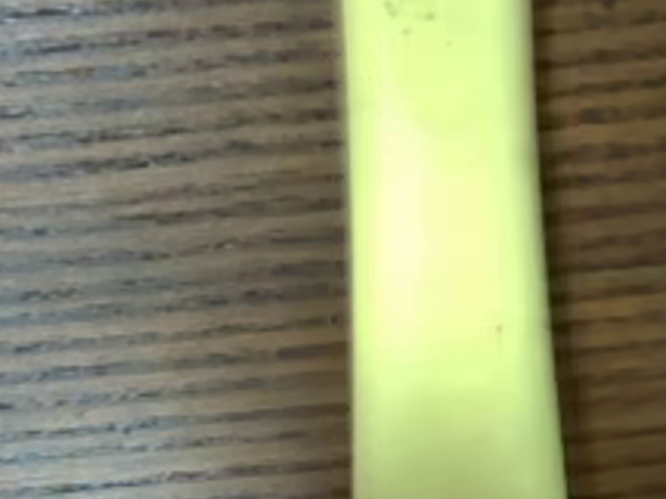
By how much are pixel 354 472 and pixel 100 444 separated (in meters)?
0.023

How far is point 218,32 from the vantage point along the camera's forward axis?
0.076m

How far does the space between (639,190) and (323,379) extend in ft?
0.098

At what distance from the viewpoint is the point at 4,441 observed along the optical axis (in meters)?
0.089

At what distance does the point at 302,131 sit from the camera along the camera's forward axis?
78 millimetres

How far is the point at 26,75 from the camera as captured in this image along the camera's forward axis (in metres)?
0.078

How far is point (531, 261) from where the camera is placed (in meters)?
0.074

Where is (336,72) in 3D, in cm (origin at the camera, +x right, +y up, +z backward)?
(0.1, 1.3, -7.6)

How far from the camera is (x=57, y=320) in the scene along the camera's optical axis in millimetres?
85

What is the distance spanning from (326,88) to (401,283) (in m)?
0.015

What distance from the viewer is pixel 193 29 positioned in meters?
0.076

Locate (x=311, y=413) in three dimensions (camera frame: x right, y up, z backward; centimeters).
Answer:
(-0.2, -1.4, -8.5)

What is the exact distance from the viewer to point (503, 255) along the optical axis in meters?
0.073

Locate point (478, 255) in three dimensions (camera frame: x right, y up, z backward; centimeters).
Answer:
(1.1, 0.0, -7.3)

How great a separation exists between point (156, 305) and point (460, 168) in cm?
2.8

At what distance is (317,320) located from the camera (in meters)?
0.083
